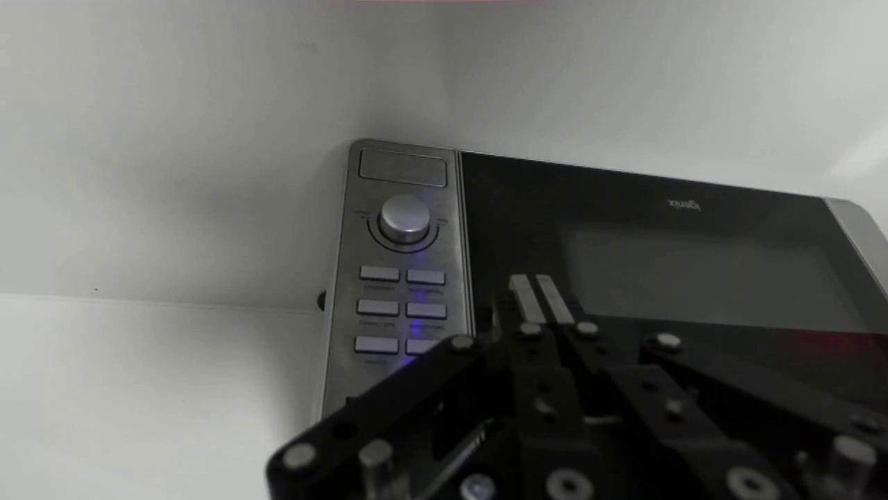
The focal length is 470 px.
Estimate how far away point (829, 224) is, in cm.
38.7
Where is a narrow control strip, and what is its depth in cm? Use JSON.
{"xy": [399, 326], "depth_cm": 25.8}
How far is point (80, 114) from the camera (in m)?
0.324
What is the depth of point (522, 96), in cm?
32.0
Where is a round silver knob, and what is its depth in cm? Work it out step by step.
Location: (406, 217)
Edges: (383, 205), (427, 233)
Size in pixels = √((427 - 383)² + (233 - 205)²) = 52 px
Physical size ≈ 3.2 cm
Distance from the camera = focal length × physical size / size in pixels = 470 × 3.2 / 52 = 28.9 cm
